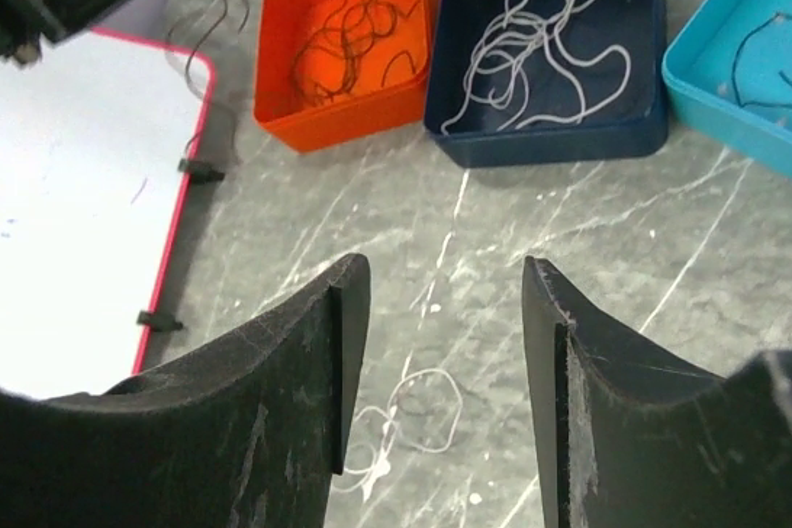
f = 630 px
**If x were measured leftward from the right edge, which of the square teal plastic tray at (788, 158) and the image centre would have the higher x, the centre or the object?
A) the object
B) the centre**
B) the centre

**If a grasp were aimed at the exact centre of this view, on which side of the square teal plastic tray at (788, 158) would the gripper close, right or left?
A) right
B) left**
B) left

